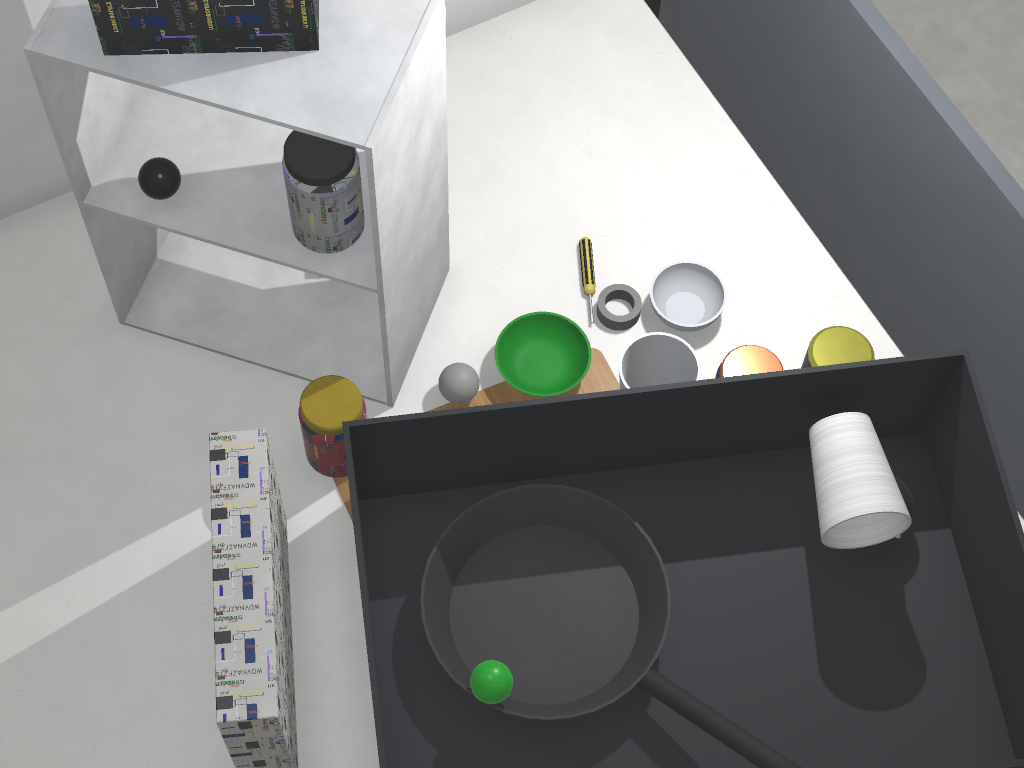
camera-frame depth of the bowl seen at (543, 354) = 185 cm.
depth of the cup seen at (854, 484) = 163 cm.
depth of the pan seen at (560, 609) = 171 cm.
